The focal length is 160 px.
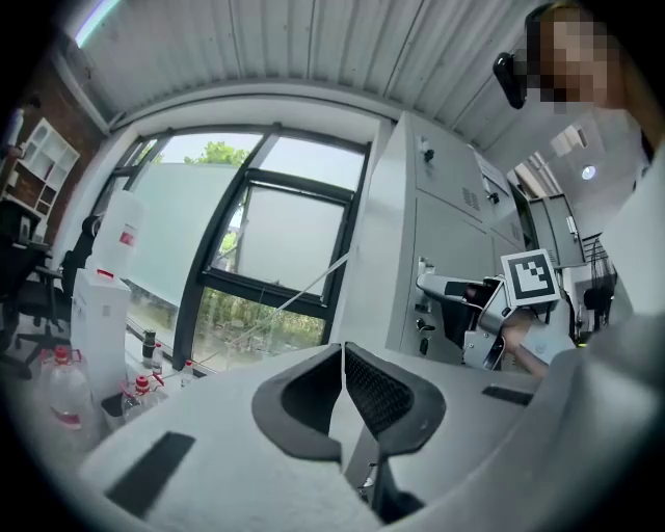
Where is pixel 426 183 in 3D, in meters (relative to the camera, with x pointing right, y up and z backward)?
(0.227, 0.215, -0.347)

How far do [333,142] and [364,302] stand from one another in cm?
154.9

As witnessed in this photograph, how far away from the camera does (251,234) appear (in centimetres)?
103.9

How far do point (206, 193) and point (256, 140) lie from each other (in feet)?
2.342

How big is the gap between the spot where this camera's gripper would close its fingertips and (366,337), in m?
0.261

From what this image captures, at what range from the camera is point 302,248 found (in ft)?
3.437

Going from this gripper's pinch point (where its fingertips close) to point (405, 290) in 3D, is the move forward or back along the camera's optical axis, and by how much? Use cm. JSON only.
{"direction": "forward", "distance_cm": 16.5}

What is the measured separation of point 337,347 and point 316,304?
33.51 inches

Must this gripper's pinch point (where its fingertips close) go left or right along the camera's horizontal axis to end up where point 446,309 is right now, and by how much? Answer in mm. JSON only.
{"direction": "right", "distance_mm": 168}

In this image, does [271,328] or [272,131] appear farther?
[272,131]

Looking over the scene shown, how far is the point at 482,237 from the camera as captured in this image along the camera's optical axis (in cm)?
34.5

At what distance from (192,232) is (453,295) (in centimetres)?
150.2

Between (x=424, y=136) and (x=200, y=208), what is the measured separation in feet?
4.968

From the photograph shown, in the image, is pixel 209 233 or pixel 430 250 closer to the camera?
pixel 430 250

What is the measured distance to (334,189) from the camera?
1.114 metres

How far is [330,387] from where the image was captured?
86mm

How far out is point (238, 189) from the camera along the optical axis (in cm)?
100.7

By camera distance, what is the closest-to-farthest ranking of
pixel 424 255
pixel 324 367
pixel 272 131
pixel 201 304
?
pixel 324 367, pixel 424 255, pixel 201 304, pixel 272 131

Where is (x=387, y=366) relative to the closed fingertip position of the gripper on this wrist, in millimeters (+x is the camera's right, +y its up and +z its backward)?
(18, 1, 37)

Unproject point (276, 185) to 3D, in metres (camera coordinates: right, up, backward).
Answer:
(-0.469, 0.626, -1.089)

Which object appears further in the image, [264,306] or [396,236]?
[264,306]

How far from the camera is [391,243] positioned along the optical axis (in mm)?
342

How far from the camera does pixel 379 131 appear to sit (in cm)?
99.0

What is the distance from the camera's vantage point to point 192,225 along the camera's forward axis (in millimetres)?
947

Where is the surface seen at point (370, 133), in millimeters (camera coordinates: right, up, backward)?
(295, 1219, -1172)

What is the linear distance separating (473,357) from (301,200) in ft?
4.109

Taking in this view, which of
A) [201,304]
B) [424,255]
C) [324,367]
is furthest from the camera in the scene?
[201,304]
